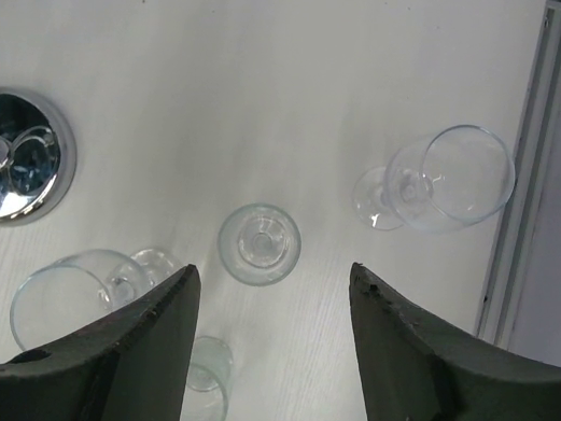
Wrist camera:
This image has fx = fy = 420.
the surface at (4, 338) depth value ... 17.3 in
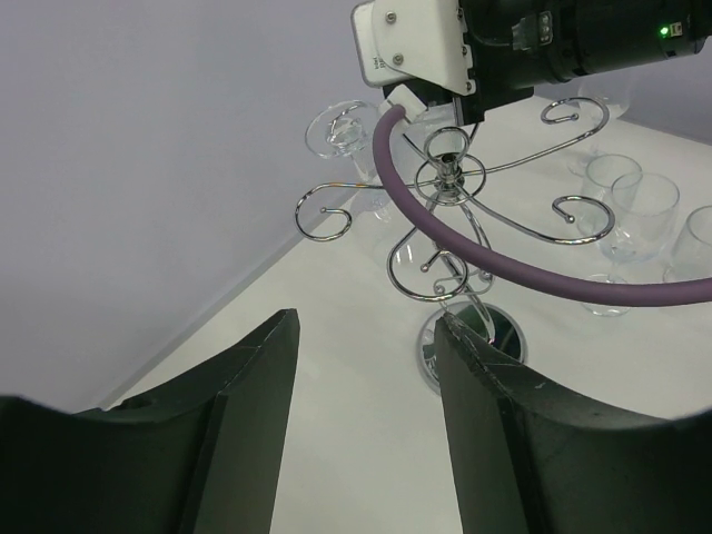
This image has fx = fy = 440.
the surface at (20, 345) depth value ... 22.6 in
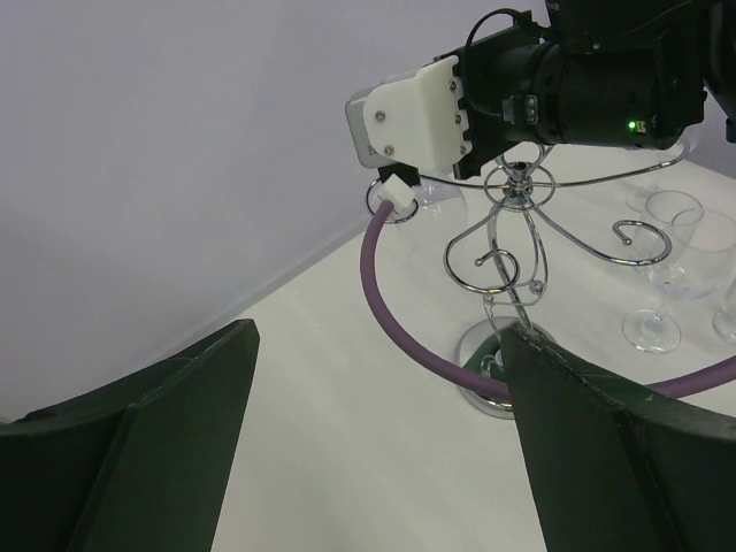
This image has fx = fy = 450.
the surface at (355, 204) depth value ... 33.0 in
